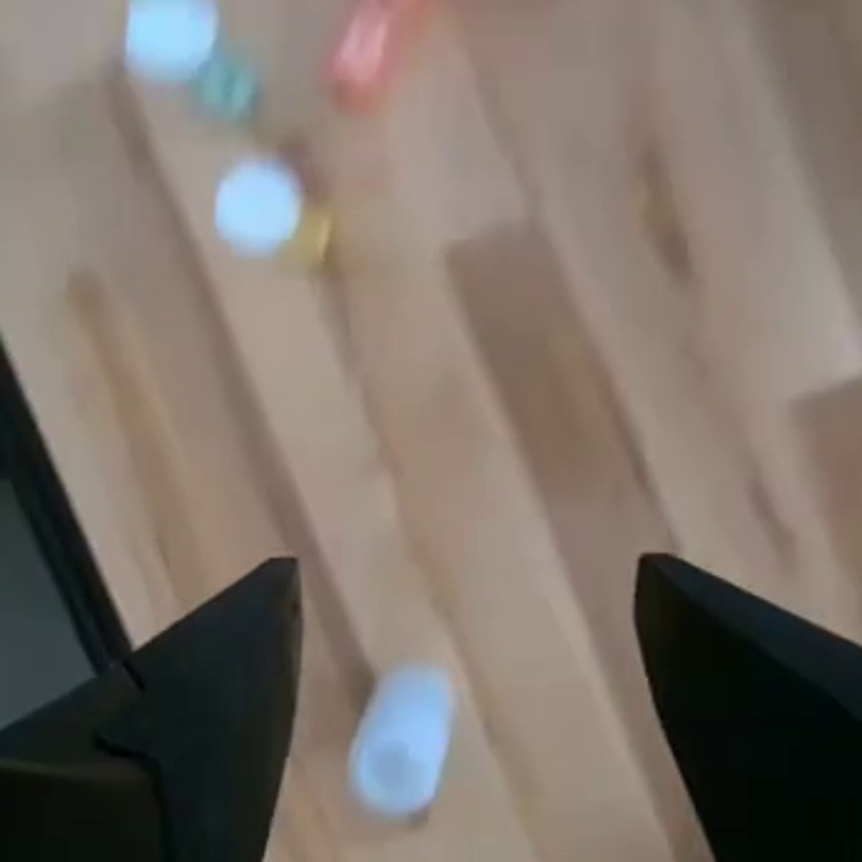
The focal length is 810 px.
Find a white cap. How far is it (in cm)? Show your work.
Location: (402, 736)
Edge pixels: (359, 728), (446, 750)
Size in the image = √((446 - 359)² + (750 - 728)²) = 90 px
Actual size ≈ 3.1 cm
Distance from the camera = focal length × actual size / size in the image = 810 × 3.1 / 90 = 27.9 cm
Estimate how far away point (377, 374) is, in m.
0.318
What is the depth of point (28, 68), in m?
0.319
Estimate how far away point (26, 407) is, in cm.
33.9
